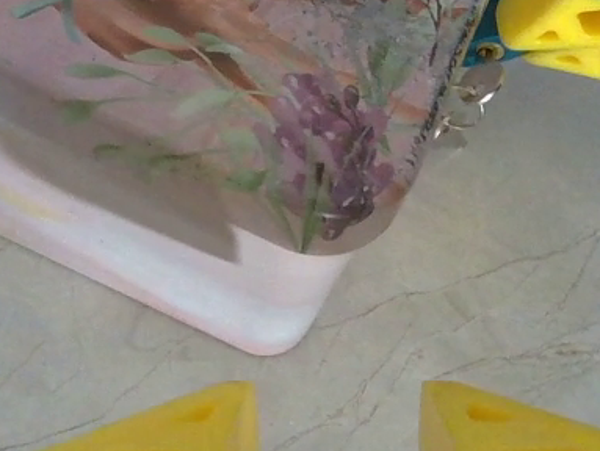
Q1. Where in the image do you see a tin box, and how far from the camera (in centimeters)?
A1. (155, 39), 10.1 cm

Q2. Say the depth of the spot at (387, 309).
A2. Approximately 17.3 cm.

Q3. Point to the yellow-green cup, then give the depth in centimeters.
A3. No yellow-green cup in view, so I can't say.

